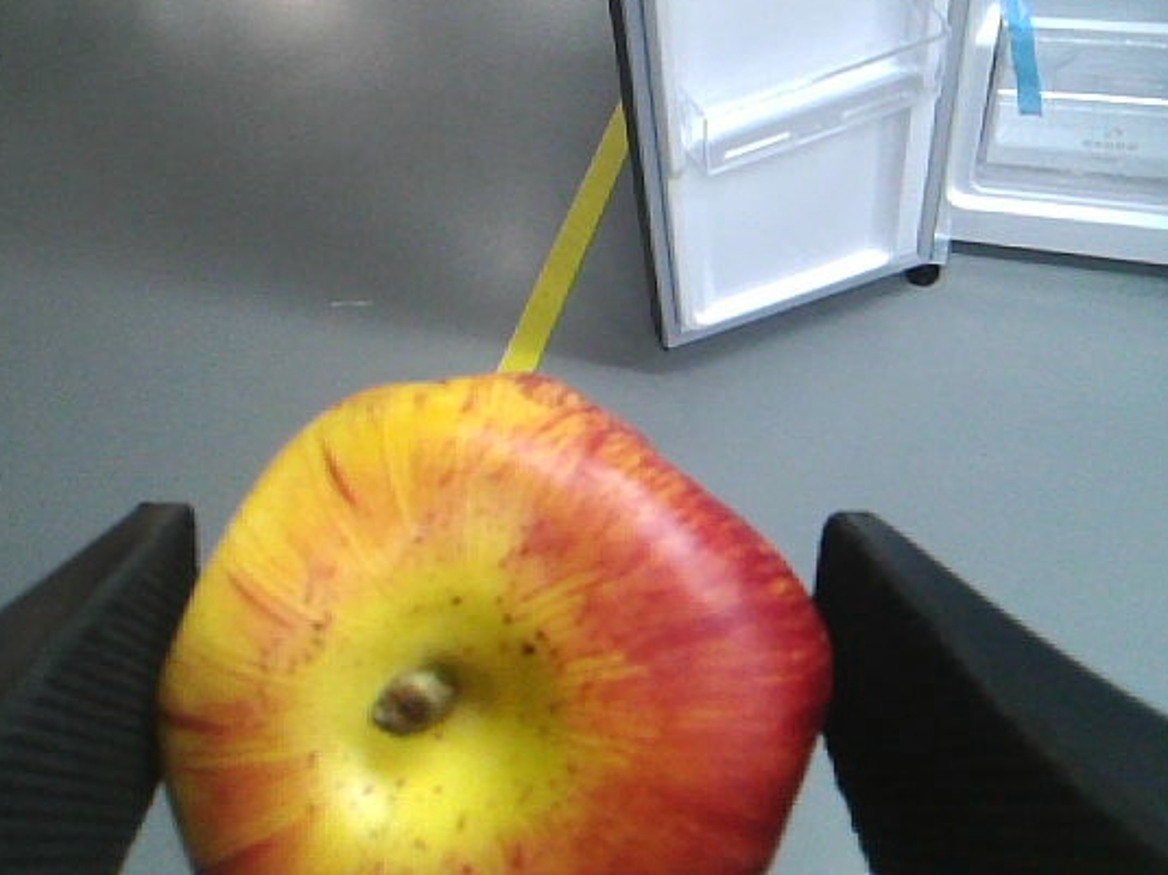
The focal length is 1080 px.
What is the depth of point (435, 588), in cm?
10.5
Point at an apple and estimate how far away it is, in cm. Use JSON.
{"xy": [483, 644], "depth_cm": 10.4}
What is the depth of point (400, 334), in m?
1.65
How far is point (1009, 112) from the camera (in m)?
1.39
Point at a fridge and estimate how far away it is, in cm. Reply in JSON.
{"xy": [904, 44], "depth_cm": 115.9}
